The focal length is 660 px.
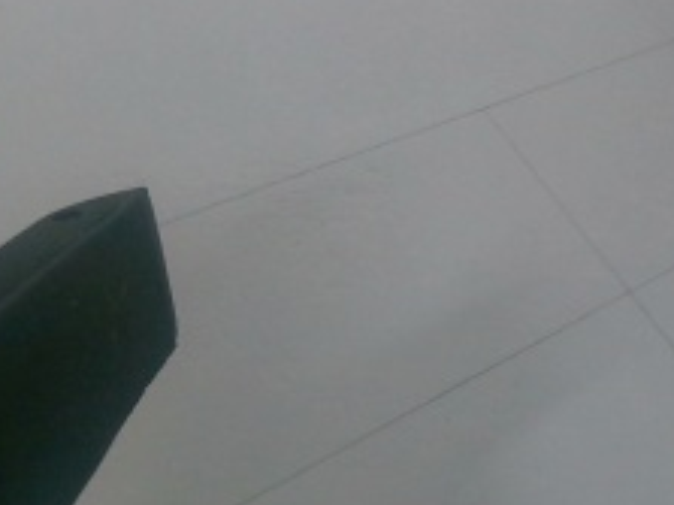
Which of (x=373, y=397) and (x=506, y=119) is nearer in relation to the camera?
(x=373, y=397)

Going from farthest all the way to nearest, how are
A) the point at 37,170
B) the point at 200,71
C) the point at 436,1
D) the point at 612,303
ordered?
the point at 436,1 > the point at 200,71 > the point at 37,170 > the point at 612,303

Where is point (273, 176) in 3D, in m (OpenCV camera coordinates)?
(-0.021, -0.026, 0.237)

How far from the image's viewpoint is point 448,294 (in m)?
0.21

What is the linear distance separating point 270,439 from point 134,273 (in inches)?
4.54

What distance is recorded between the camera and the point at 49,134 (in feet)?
0.81

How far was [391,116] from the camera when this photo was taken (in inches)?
9.95

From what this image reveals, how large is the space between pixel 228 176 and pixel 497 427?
124mm

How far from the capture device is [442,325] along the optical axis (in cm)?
20.5

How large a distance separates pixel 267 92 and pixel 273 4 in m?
0.05

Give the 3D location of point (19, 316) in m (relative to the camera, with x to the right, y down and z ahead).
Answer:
(-0.029, 0.006, 0.066)

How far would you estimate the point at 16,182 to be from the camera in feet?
0.77

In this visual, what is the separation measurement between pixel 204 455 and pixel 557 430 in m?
0.10

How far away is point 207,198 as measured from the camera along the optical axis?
0.763 feet

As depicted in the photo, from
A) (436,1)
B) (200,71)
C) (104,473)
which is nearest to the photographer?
(104,473)

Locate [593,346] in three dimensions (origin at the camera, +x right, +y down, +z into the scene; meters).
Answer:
(0.082, 0.030, 0.200)

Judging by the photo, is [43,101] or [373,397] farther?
[43,101]

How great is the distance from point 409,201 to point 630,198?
8.3cm

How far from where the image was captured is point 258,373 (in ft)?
0.65

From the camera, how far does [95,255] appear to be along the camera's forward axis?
0.08m

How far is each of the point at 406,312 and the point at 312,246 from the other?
3.9 centimetres

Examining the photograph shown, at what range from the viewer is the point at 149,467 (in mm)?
184

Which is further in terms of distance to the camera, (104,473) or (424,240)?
(424,240)
